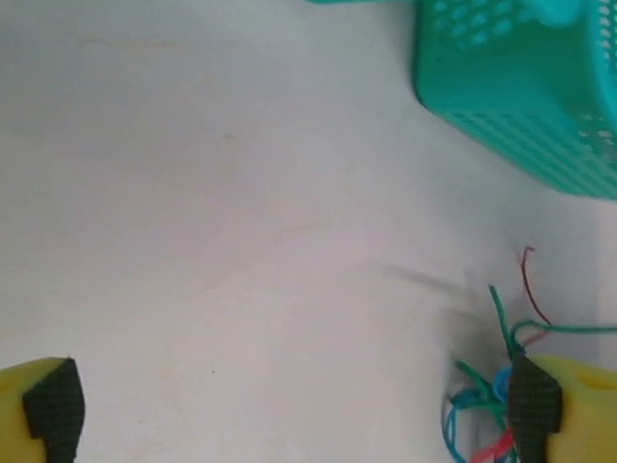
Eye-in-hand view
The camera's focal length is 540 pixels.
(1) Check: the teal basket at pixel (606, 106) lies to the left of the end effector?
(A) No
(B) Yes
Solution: A
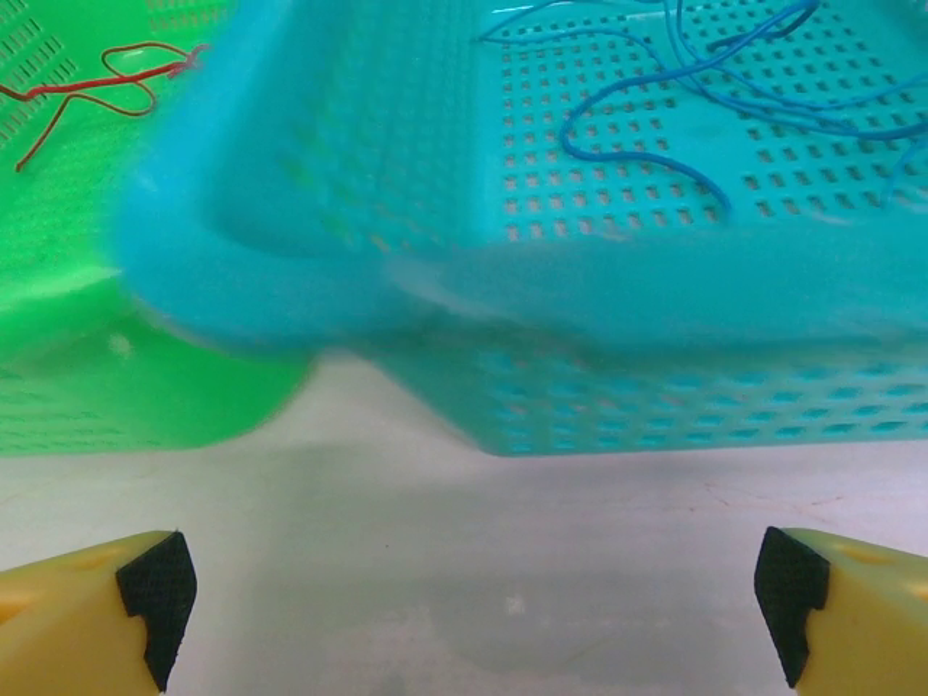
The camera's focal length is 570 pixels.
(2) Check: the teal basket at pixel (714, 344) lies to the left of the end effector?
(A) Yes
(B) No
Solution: B
